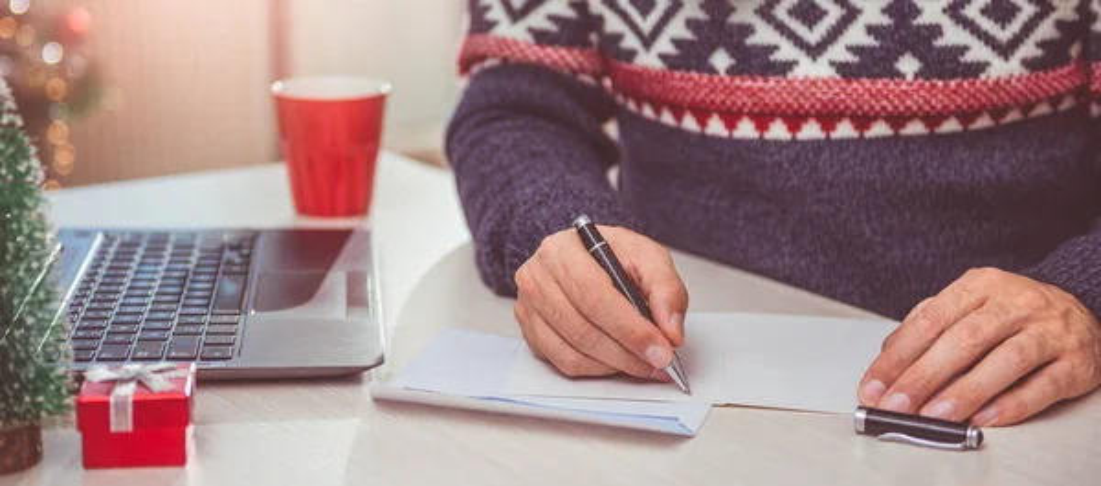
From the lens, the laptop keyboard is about 141 centimetres away.
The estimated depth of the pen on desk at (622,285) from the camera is 132 centimetres.
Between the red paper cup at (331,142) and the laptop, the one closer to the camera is the laptop.
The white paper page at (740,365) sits 133 centimetres from the camera.
